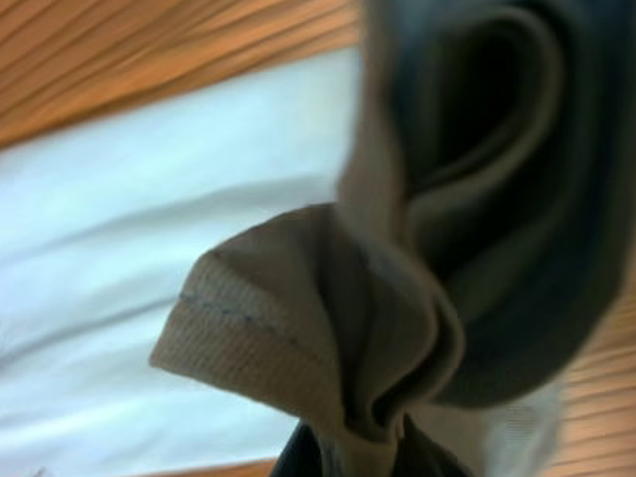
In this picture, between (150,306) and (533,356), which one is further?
(150,306)

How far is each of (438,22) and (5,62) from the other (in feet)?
0.592

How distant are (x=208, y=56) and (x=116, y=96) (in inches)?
1.80

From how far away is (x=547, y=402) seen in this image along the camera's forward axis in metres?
0.200

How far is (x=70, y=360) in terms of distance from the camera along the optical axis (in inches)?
10.74

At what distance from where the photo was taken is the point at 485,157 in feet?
0.540

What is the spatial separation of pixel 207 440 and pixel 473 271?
0.174 metres

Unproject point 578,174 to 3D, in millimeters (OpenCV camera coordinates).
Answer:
(89, -22, 165)

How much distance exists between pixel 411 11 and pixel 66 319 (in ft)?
0.721

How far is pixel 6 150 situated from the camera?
0.236m

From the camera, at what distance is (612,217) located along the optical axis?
167 mm

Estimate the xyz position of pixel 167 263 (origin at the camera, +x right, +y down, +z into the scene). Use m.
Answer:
(-0.068, 0.012, 0.232)

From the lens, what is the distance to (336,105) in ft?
0.609

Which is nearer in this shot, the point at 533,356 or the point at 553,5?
the point at 553,5

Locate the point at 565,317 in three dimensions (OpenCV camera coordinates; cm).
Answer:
(9.4, 3.0, 18.2)

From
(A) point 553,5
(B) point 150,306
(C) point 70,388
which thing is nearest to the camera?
(A) point 553,5

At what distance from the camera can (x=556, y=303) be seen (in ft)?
0.590

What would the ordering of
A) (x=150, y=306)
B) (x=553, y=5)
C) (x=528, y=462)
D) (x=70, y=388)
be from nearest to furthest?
(x=553, y=5), (x=528, y=462), (x=150, y=306), (x=70, y=388)

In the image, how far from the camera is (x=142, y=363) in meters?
0.258

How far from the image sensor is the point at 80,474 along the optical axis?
30.3cm

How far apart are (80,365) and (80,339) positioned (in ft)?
0.055

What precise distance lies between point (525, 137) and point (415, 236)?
0.049m

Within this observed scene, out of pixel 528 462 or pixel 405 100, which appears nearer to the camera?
pixel 405 100
